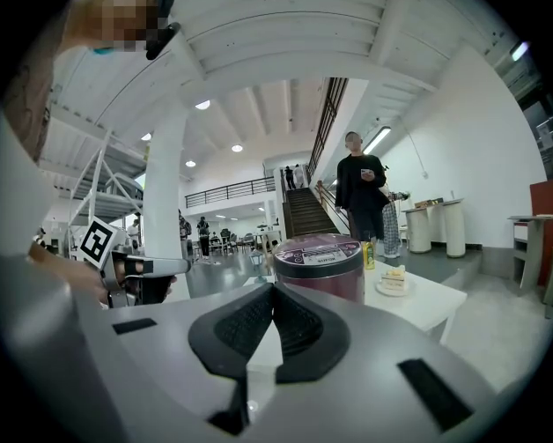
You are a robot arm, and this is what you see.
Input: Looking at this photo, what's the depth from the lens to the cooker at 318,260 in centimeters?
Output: ~27 centimeters
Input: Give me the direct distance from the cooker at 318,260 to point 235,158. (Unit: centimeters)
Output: ~849 centimeters
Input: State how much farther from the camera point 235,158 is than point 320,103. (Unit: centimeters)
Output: ~263 centimeters
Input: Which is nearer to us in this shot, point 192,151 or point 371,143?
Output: point 371,143
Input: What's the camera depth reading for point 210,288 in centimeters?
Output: ~204 centimeters
